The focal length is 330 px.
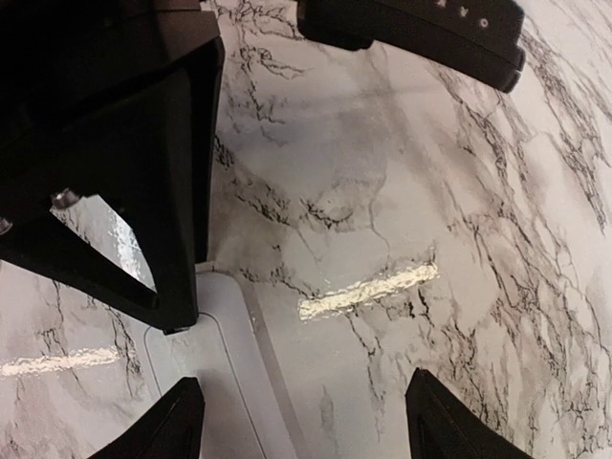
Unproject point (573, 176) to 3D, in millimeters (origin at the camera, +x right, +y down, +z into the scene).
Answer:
(168, -31, 152)

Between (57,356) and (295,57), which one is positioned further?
(295,57)

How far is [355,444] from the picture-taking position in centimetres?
11.4

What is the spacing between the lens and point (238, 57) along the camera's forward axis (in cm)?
15.1

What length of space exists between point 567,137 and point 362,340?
0.184m

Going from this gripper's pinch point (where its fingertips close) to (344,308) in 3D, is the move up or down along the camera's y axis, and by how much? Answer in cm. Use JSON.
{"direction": "up", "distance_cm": 1.9}

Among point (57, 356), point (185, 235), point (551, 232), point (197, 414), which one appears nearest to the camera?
point (185, 235)

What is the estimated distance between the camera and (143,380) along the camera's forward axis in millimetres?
115

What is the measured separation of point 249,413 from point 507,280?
0.127m

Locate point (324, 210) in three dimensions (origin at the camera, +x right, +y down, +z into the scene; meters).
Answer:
(0.011, -0.007, 0.136)

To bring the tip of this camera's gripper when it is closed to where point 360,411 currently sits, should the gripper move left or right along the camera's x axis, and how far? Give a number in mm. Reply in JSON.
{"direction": "right", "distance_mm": 23}

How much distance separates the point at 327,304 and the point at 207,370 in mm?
53

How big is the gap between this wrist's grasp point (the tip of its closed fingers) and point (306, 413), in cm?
3.2

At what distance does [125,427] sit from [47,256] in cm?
9.1

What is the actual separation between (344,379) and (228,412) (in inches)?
1.91

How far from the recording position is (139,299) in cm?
8.7

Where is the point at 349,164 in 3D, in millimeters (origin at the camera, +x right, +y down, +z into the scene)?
(22, -27, 141)

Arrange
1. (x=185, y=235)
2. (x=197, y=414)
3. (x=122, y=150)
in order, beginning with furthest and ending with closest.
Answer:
1. (x=197, y=414)
2. (x=185, y=235)
3. (x=122, y=150)

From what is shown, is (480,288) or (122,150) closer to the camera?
(122,150)

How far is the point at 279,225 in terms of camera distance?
0.133 meters

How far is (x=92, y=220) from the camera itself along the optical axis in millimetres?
128

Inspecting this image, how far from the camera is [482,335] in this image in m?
0.128

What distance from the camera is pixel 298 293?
12.7cm

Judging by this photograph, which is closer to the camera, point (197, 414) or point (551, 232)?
point (197, 414)

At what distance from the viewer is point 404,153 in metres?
0.144

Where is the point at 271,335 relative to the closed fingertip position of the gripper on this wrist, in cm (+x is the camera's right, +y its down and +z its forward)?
(-1.3, -0.9, 2.9)
